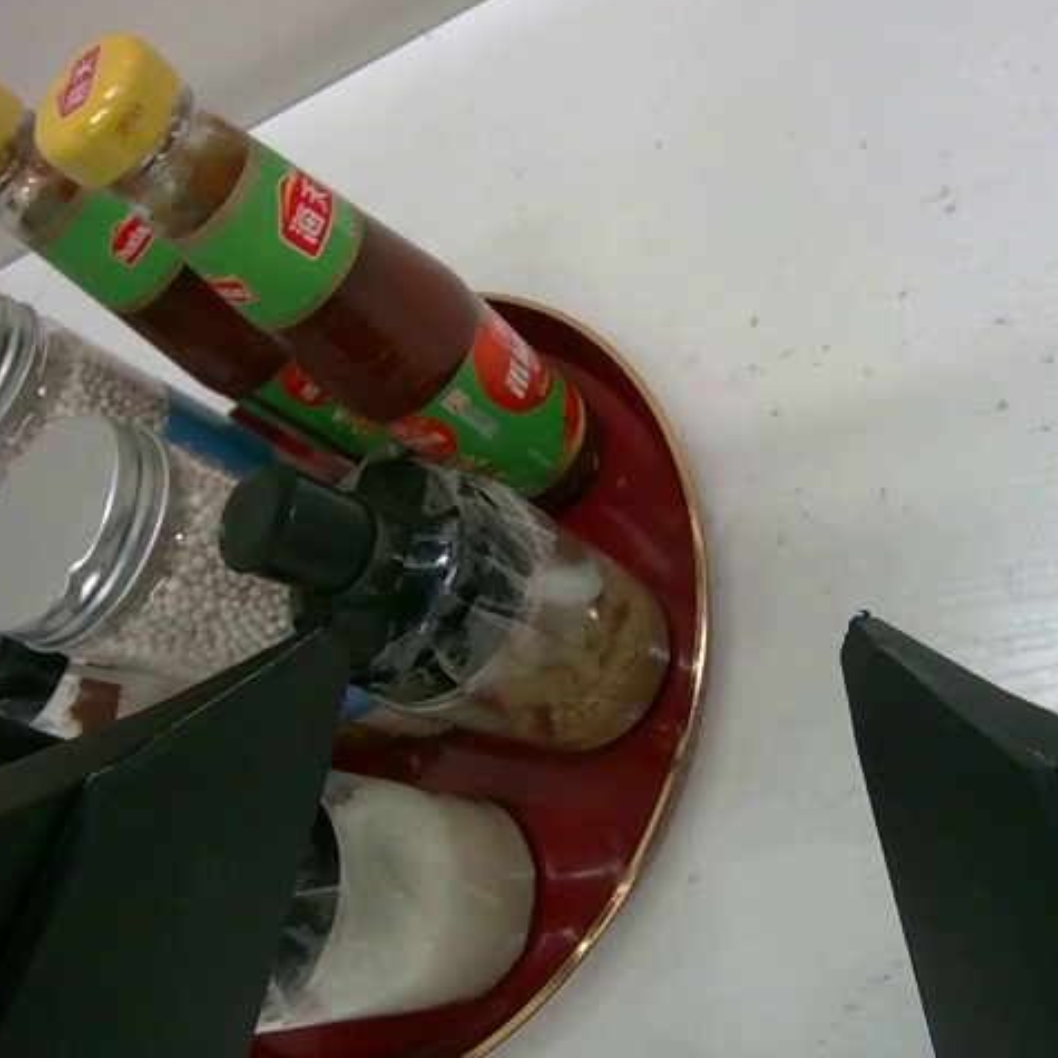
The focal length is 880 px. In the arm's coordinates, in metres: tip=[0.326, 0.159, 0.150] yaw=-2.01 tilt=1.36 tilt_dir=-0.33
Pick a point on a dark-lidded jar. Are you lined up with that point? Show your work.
Dark-lidded jar: at (484, 591)
Where the gripper would land if lowered vertically: (824, 773)
Offset right in the picture ≈ -0.045 m
Offset up in the picture ≈ 0.028 m
Picture right, in the arm's axes = (cos(yaw), sin(yaw)) = (cos(-2.01), sin(-2.01)) = (-0.425, -0.905)
Picture up, in the arm's axes = (-sin(yaw), cos(yaw)) = (0.905, -0.425)
Move = offset right × picture right + offset up × picture up = -0.045 × (-0.425, -0.905) + 0.028 × (0.905, -0.425) = (0.044, 0.029) m
New position = tip + move = (0.326, 0.159) + (0.044, 0.029) = (0.370, 0.188) m
Length of the move = √(0.044² + 0.029²) = 0.053 m
Lined up (within 0.02 m)? 0.053 ≥ 0.02, so no
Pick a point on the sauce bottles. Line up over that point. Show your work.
Sauce bottles: at (350, 279)
Where the gripper would land if lowered vertically: (824, 773)
Offset right in the picture ≈ -0.071 m
Offset up in the picture ≈ 0.110 m
Picture right, in the arm's axes = (cos(yaw), sin(yaw)) = (cos(-2.01), sin(-2.01)) = (-0.425, -0.905)
Picture up, in the arm's axes = (-sin(yaw), cos(yaw)) = (0.905, -0.425)
Move = offset right × picture right + offset up × picture up = -0.071 × (-0.425, -0.905) + 0.110 × (0.905, -0.425) = (0.130, 0.018) m
New position = tip + move = (0.326, 0.159) + (0.130, 0.018) = (0.456, 0.177) m
Length of the move = √(0.130² + 0.018²) = 0.131 m
Lined up to begin with (within 0.02 m)? 0.131 ≥ 0.02, so no
